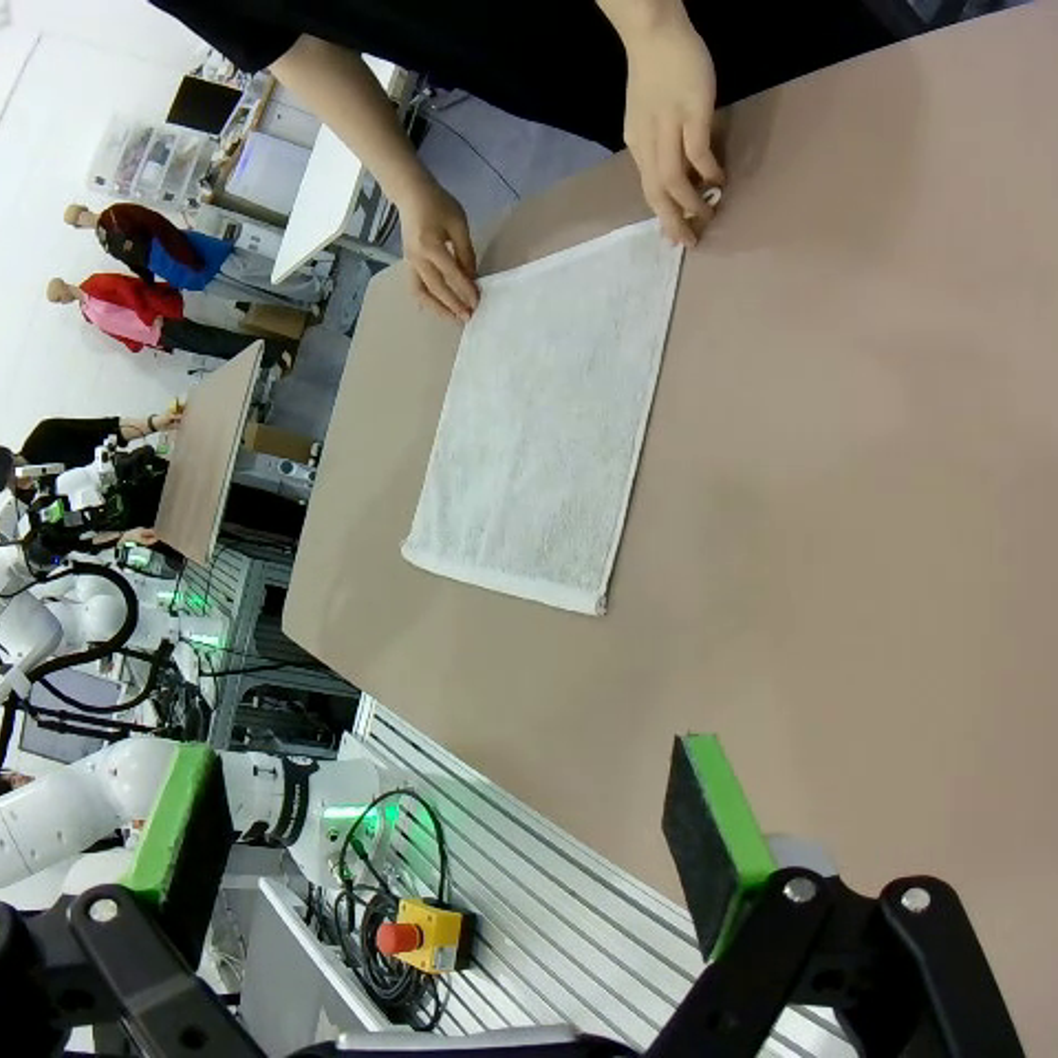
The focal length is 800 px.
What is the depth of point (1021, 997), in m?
0.24
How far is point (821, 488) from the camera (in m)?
0.43
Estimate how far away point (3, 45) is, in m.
3.96
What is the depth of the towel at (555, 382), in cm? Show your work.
Actual size ≈ 34.0 cm
Edges: (500, 591), (593, 239)
Size in pixels = √((593 − 500)² + (591 − 239)²) = 364 px
Depth = focal length × actual size / size in pixels = 800 × 34.0 / 364 = 74.7 cm
